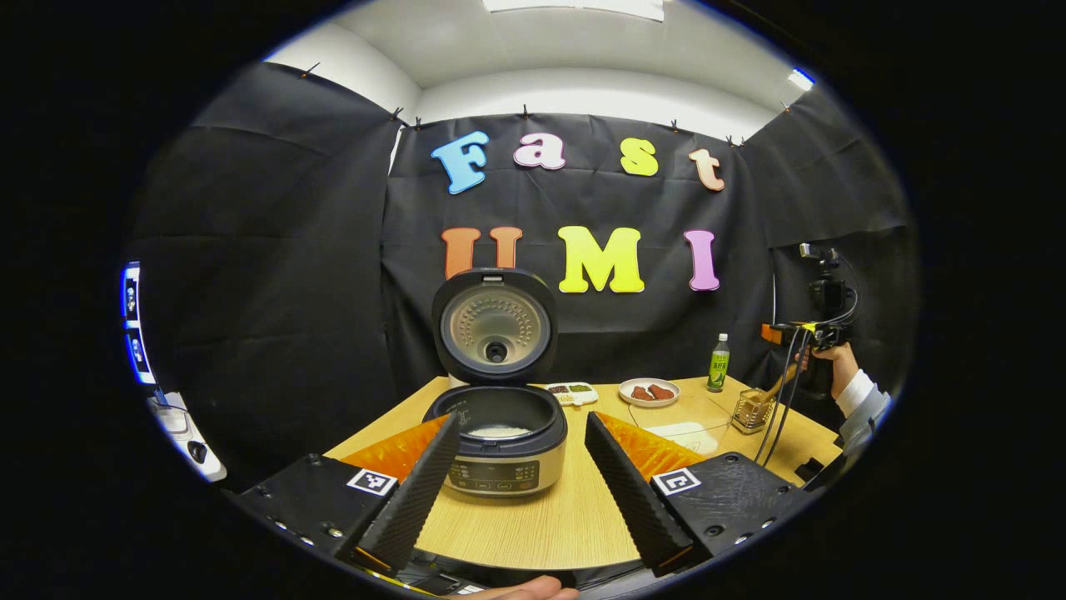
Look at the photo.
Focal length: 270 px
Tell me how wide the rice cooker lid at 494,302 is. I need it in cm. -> 21.4 cm.
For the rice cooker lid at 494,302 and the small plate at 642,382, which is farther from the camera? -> The small plate.
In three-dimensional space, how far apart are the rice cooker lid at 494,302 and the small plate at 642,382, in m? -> 0.647 m.
